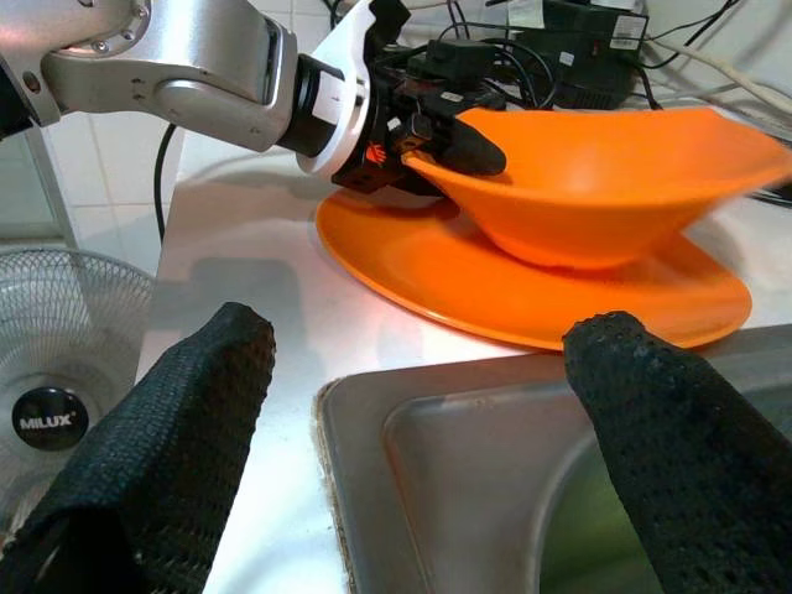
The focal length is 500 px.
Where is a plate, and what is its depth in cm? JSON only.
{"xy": [411, 246], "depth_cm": 27.6}
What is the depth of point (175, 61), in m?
0.20
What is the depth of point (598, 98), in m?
0.59
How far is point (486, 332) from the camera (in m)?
0.21
